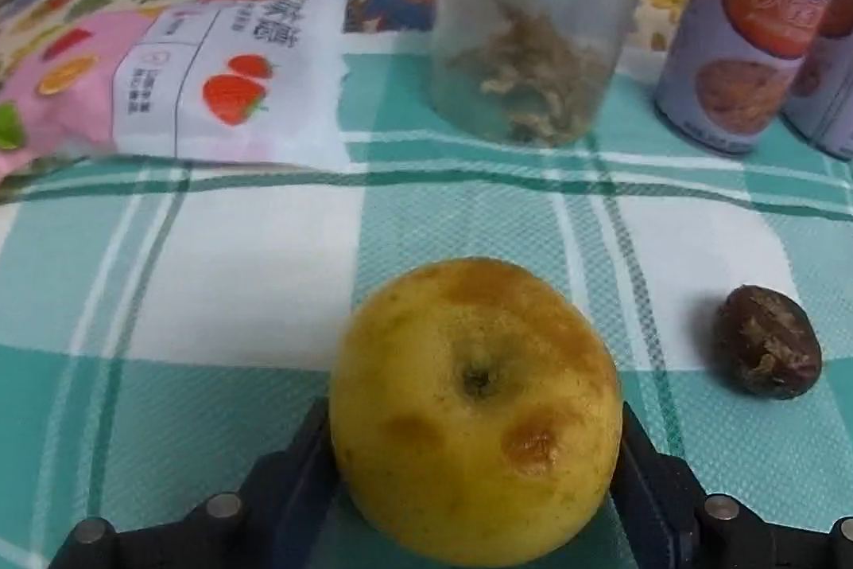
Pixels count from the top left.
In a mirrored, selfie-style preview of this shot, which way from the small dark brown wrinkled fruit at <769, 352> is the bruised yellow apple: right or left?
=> Right.
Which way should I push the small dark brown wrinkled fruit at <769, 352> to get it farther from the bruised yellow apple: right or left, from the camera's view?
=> Right.
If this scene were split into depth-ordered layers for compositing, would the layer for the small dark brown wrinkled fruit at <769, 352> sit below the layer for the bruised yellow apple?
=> Yes.
